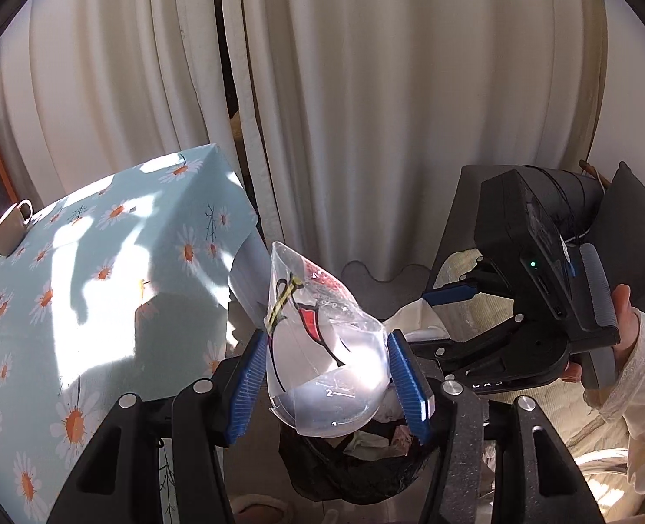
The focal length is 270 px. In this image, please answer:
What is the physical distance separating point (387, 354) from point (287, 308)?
4.8 cm

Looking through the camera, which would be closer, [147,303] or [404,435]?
[147,303]

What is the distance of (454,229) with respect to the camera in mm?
638

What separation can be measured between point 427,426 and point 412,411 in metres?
0.013

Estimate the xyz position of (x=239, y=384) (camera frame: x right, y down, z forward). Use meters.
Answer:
(-0.028, 0.041, 0.080)

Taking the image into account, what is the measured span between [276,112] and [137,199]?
0.451 metres

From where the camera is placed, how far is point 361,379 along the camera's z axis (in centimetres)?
9.9

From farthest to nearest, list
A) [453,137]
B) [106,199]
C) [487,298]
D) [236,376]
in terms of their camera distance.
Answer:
1. [453,137]
2. [487,298]
3. [106,199]
4. [236,376]

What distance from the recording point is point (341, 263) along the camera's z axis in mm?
1084

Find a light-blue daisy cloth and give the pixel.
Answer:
(88, 290)

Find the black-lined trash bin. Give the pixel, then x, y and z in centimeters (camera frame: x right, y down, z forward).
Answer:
[357, 472], at (4.1, 25.2, 24.7)

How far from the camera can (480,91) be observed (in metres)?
0.558

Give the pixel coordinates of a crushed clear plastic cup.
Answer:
[322, 341]

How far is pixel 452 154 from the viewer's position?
28.63 inches

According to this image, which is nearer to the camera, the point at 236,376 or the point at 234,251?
the point at 236,376

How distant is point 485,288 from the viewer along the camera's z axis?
0.659 ft

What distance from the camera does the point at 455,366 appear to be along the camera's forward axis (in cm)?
15.6

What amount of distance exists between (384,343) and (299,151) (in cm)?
70.1

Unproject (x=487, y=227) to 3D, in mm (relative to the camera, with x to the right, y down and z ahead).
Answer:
(77, -17, 107)

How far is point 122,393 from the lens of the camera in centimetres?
11.2
